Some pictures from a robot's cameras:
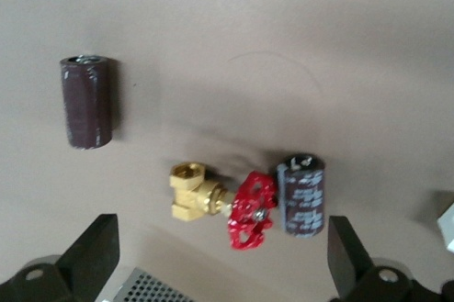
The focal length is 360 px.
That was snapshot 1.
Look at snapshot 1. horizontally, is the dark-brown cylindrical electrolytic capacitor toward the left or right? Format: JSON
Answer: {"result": "left"}
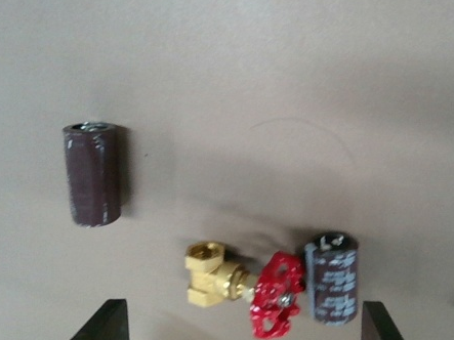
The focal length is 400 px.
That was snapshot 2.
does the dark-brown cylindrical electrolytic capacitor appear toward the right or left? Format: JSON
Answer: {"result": "left"}
